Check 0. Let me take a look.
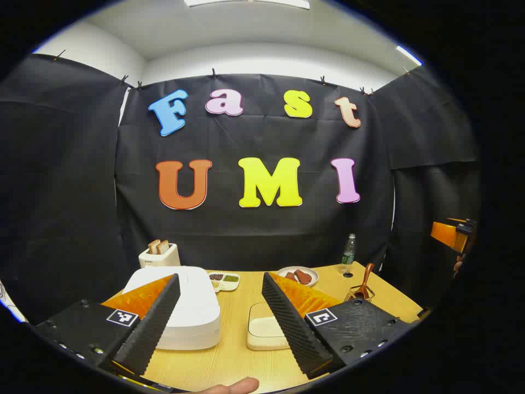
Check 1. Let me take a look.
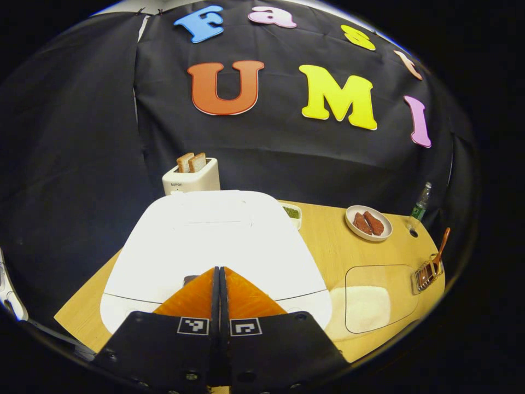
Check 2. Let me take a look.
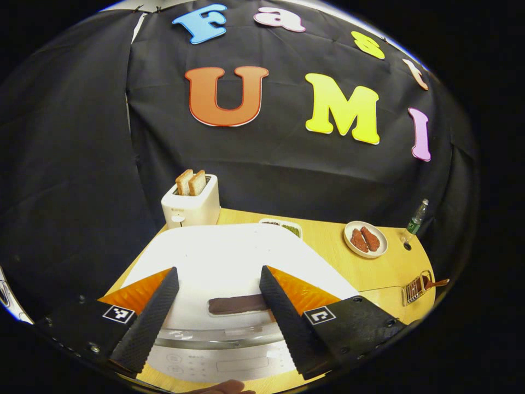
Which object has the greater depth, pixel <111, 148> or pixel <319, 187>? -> pixel <319, 187>
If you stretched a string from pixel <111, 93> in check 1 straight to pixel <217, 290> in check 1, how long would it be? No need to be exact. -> around 831 mm
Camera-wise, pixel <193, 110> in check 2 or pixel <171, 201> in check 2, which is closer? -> pixel <171, 201> in check 2
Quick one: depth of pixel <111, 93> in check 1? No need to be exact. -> around 375 mm
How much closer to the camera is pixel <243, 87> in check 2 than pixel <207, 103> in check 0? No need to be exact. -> 353 mm
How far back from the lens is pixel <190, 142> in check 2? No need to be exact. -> around 594 mm
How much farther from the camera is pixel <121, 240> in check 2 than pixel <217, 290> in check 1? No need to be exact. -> 469 mm
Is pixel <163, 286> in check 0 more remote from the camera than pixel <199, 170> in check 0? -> nope
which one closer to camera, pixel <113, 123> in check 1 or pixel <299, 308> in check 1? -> pixel <299, 308> in check 1
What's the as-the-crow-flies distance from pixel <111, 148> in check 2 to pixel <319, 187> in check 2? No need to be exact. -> around 861 mm
